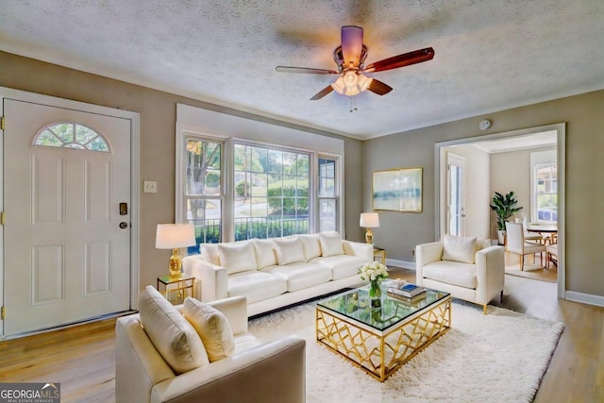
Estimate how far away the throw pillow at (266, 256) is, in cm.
349.0
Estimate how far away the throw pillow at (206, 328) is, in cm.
131.2
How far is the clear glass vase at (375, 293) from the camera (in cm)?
246.5
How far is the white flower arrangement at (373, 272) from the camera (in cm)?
243.9
